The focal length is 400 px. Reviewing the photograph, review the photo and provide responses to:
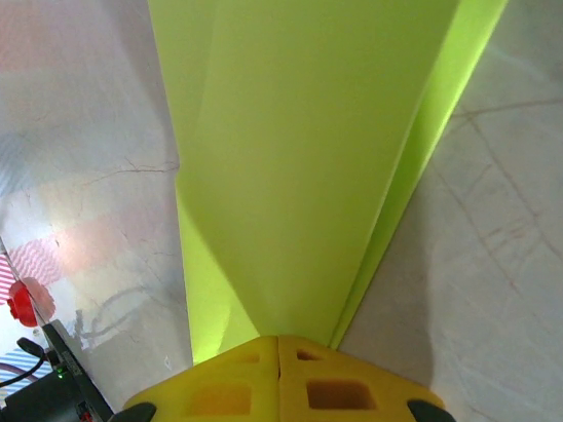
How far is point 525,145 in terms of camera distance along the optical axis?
4.3 centimetres

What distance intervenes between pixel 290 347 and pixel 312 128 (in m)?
0.045

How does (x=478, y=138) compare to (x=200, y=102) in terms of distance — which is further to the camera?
(x=200, y=102)

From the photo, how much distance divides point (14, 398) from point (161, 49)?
432 mm

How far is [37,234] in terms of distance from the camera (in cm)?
30.8

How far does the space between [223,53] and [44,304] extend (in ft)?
1.541

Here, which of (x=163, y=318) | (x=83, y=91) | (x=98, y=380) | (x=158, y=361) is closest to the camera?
(x=83, y=91)

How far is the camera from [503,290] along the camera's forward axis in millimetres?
51

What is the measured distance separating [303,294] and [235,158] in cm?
3.0

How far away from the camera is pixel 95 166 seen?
148 mm

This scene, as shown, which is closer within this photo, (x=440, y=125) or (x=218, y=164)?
(x=440, y=125)

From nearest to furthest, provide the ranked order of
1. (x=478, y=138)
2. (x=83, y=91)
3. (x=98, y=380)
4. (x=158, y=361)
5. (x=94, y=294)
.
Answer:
(x=478, y=138), (x=83, y=91), (x=158, y=361), (x=94, y=294), (x=98, y=380)

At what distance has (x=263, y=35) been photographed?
6.3cm

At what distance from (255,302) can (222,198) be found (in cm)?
2.5

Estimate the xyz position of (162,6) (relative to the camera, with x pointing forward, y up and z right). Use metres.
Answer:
(0.080, 0.041, -0.024)

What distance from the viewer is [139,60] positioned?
0.096 m

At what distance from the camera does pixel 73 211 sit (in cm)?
19.6

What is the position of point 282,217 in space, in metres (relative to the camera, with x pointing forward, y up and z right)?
(0.076, -0.001, 0.000)

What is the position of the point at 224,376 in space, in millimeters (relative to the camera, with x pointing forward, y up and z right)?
(72, -30, -10)

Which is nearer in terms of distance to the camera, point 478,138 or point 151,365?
point 478,138

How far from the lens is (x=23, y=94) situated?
18.7 centimetres

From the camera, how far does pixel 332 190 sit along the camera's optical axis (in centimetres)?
6.5

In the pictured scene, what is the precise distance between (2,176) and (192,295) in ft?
1.004
